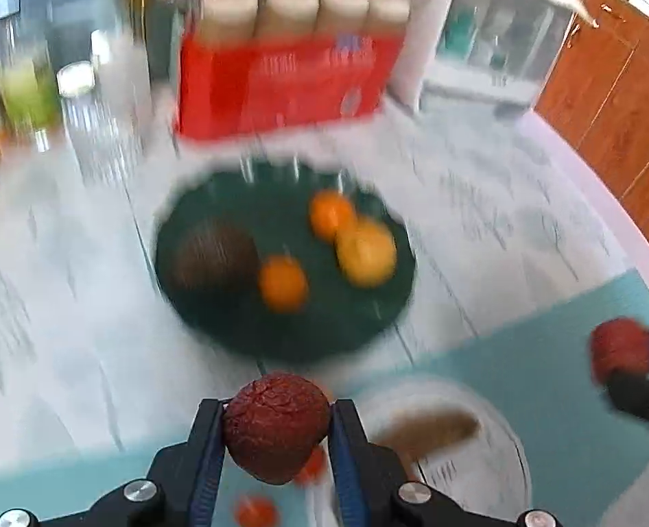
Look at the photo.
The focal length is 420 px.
Q: I'm wondering how far the brown banana at column 430, row 430 is from the avocado at column 215, row 258.
A) 3 cm
B) 21 cm
C) 5 cm
D) 10 cm
A: B
Q: Which one is less deep in the scene, the cherry tomato at column 256, row 516 or the avocado at column 215, row 258?
A) the cherry tomato
B) the avocado
A: A
Q: The dark red lychee at column 277, row 427 is how far from the camera?
A) 10 cm
B) 20 cm
A: A
Q: I need to know: is the desk at column 11, row 282 over 20 cm from the camera?
A) Yes
B) No
A: A
Q: Estimate how far the green plate at column 217, row 323 lies from the cherry tomato at column 256, row 516 in the physical scene.
A) 3 cm
B) 5 cm
C) 9 cm
D) 15 cm
A: D
